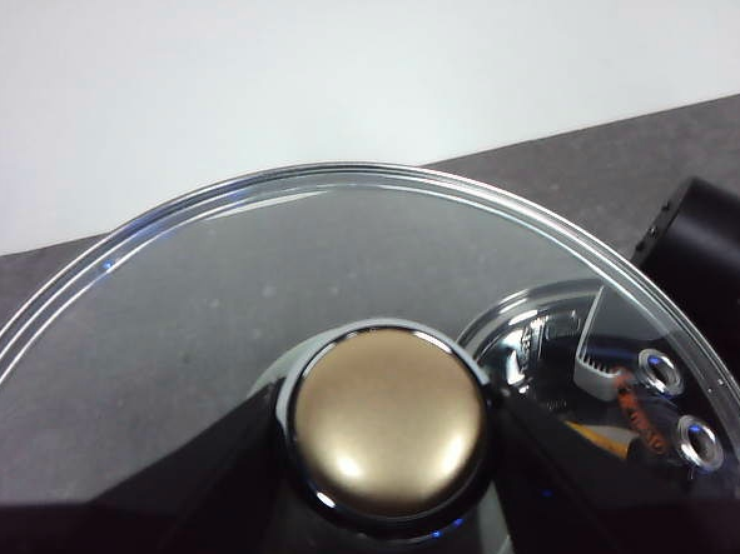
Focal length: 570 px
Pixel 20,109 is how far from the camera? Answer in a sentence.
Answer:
Seen from the camera, pixel 20,109 lies at a depth of 28.2 inches.
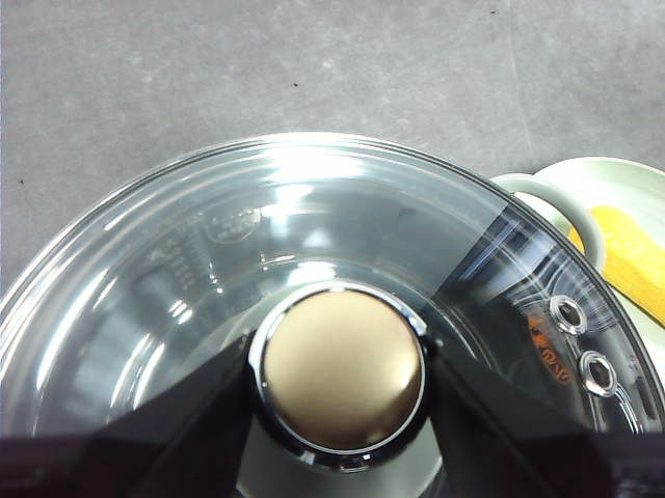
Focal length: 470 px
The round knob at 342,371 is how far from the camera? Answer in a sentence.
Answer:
Seen from the camera, the round knob at 342,371 lies at a depth of 4.1 inches.
